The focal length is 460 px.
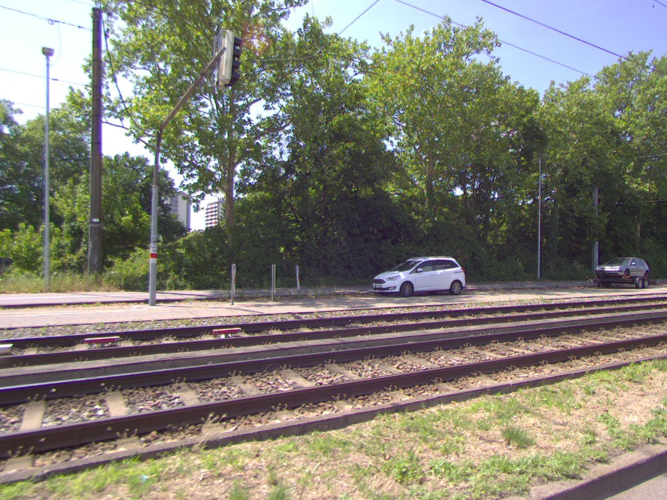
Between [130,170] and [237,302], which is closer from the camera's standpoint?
[237,302]

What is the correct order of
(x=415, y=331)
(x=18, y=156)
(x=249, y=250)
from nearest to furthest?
1. (x=415, y=331)
2. (x=249, y=250)
3. (x=18, y=156)

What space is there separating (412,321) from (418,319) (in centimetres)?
16

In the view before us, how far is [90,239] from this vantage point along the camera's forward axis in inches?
760

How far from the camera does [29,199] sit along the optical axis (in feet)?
228

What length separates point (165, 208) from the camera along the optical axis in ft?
260

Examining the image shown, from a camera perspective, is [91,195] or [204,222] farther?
[204,222]

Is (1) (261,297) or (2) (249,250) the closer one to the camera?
(1) (261,297)

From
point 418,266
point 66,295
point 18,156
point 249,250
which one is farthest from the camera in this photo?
point 18,156

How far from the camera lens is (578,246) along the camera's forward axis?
38239 mm

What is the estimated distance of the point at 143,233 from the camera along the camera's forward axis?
21.2m

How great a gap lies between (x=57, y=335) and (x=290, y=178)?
1997cm

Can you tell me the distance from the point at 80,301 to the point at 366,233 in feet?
50.0

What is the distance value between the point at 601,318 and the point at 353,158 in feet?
52.3

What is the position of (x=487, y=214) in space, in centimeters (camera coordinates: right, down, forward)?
(1316, -291, 3813)

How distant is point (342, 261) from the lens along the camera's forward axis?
25249 millimetres

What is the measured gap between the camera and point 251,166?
25843 mm

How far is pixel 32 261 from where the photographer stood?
21.7 metres

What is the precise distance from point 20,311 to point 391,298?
34.1 ft

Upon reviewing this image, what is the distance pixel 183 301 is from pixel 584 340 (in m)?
11.1

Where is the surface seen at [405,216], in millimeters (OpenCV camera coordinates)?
(4100, -1823, 25781)

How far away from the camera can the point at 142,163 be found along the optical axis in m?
79.2

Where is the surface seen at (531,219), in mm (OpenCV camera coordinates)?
(16574, -2447, 37212)
